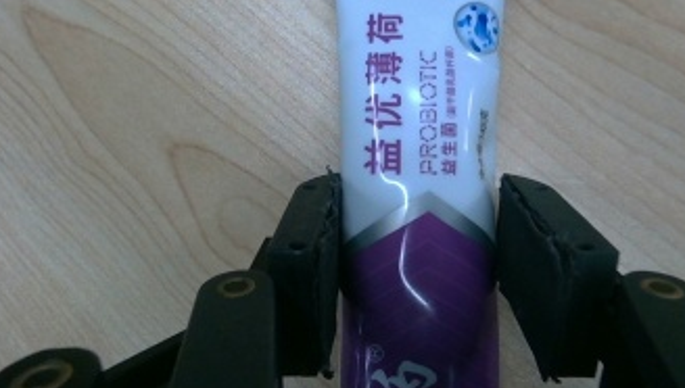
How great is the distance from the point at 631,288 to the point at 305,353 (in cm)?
5.0

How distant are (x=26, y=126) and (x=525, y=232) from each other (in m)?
0.130

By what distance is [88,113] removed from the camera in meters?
0.127

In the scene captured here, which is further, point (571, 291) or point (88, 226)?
point (88, 226)

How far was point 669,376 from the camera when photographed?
48 mm

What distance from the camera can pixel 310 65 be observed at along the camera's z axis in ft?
0.397

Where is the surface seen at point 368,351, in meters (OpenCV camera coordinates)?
(0.005, 0.028, 0.080)

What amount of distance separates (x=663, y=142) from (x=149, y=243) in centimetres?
13.5

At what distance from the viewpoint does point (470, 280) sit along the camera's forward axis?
8.1 cm

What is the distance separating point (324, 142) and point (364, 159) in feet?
0.117

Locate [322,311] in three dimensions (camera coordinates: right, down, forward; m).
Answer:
(-0.003, 0.019, 0.075)

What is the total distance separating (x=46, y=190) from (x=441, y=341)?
109mm

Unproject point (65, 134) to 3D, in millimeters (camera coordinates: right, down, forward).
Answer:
(-73, -16, 127)

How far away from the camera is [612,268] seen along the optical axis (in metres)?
0.063

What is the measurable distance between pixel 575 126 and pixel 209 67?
0.097 metres

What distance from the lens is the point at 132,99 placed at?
12.6 cm

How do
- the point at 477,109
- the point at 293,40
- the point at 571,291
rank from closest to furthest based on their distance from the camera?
the point at 571,291
the point at 477,109
the point at 293,40

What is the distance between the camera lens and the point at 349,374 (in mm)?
83

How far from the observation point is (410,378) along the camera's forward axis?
7.8 centimetres

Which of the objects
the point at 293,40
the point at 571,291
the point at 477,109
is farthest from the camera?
the point at 293,40

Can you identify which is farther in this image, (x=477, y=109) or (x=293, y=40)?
(x=293, y=40)

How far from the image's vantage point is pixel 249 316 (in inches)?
2.48
